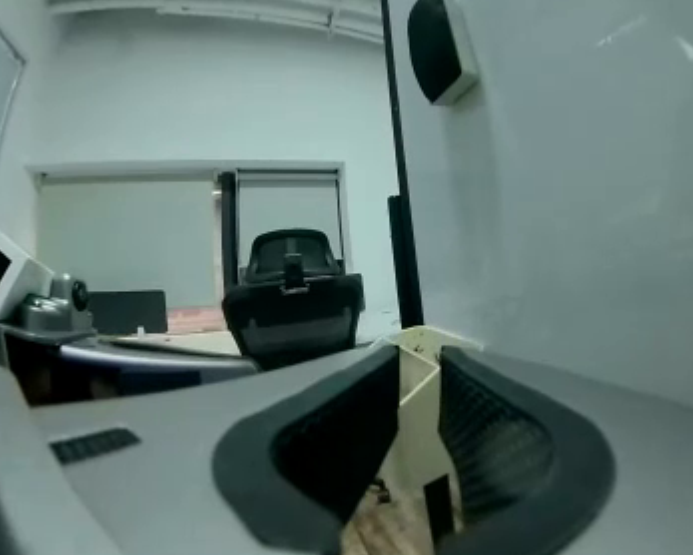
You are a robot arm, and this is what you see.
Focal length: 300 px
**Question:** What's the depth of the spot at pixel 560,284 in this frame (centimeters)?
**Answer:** 17.1 cm

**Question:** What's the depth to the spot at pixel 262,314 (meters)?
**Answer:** 1.177 m

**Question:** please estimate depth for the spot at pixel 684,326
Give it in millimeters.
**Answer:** 97 mm

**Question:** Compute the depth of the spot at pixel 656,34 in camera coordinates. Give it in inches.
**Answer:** 2.6 in

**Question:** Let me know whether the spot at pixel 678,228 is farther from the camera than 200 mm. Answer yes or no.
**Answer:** no

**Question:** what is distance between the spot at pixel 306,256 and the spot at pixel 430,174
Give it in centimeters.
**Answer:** 89.4 cm

